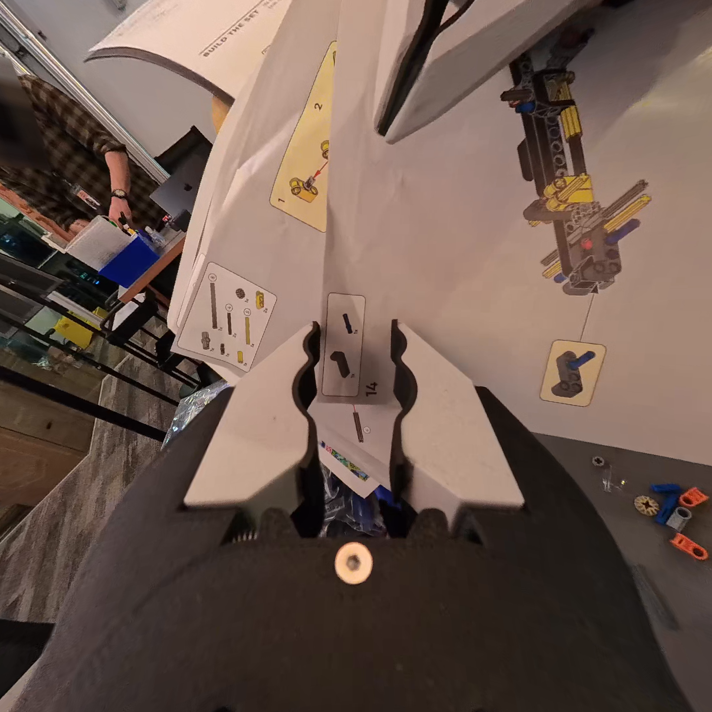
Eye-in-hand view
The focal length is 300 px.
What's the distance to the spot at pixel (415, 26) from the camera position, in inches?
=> ~3.2 in
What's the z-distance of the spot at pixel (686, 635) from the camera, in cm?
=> ~17.7 cm
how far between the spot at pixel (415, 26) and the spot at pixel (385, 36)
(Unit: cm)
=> ~1.3 cm
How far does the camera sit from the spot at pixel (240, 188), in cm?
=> ~15.6 cm
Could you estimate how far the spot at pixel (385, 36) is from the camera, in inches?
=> ~3.5 in
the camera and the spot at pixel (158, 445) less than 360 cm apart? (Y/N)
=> Y
